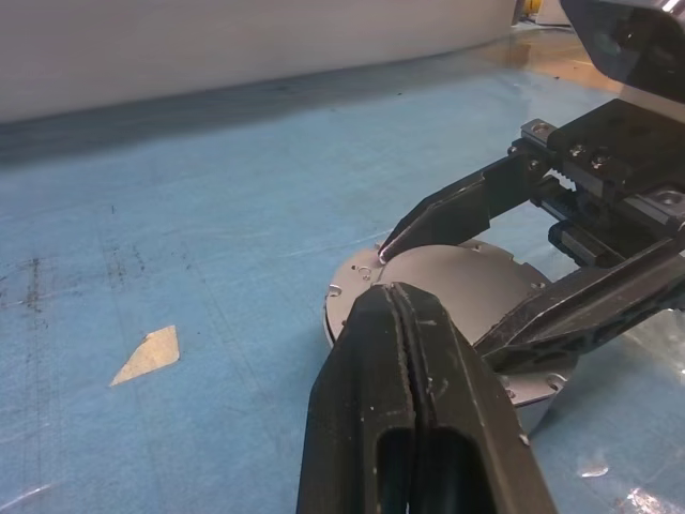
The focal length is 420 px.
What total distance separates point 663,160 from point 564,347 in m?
0.07

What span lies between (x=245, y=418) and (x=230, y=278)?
9.2 centimetres

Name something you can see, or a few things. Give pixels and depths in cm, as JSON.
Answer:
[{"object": "disc", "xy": [471, 283], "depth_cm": 16.1}]

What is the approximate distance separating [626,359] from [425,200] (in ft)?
0.38

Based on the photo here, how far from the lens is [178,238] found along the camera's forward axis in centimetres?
27.3

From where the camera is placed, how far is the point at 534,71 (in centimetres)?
61.7

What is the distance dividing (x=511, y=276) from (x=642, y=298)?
1.96 inches

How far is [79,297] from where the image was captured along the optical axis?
229 millimetres

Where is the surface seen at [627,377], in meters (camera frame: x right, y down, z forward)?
(0.122, 0.050, 0.176)

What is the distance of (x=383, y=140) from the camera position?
401 mm

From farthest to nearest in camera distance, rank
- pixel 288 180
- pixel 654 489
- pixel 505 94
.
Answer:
pixel 505 94 > pixel 288 180 > pixel 654 489

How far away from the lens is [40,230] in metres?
0.28

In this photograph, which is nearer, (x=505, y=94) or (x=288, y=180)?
(x=288, y=180)

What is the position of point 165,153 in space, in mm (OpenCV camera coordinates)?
(-163, -100, 387)

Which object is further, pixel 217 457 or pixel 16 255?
pixel 16 255

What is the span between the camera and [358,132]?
16.59 inches

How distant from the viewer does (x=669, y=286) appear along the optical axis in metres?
0.12

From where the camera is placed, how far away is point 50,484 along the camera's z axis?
0.15m
